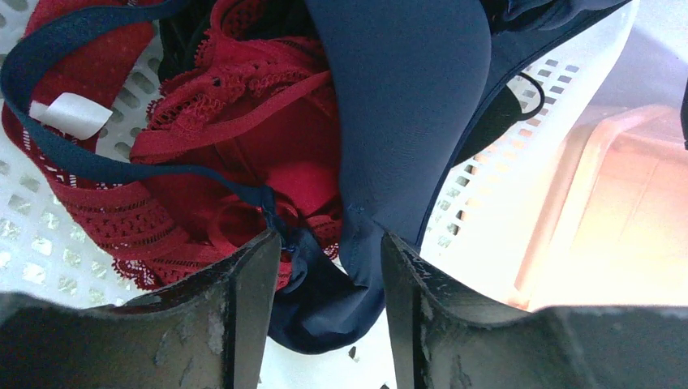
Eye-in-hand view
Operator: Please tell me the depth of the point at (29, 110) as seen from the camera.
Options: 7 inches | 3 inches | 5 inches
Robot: 5 inches
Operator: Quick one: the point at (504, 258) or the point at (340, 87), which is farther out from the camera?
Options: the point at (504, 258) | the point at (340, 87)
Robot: the point at (504, 258)
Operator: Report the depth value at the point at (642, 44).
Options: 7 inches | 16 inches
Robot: 16 inches
